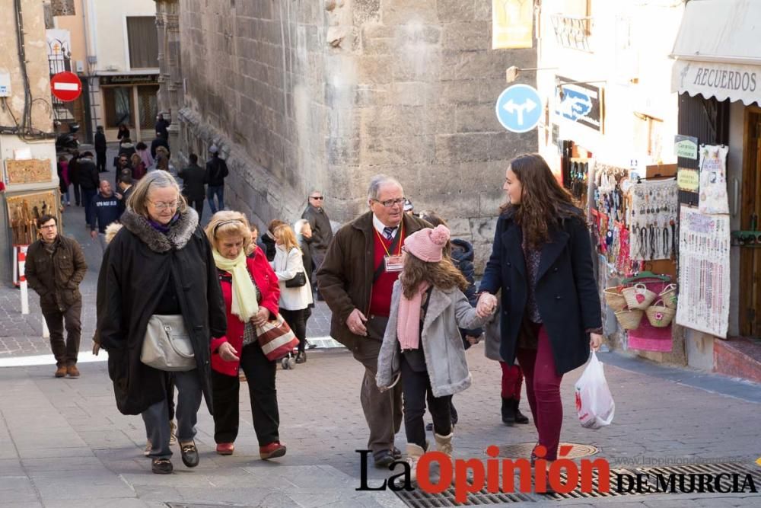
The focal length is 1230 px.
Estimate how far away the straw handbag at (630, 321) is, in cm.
1033.6
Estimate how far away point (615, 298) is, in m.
10.484
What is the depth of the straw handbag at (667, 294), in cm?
1023.4
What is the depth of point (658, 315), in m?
10.227
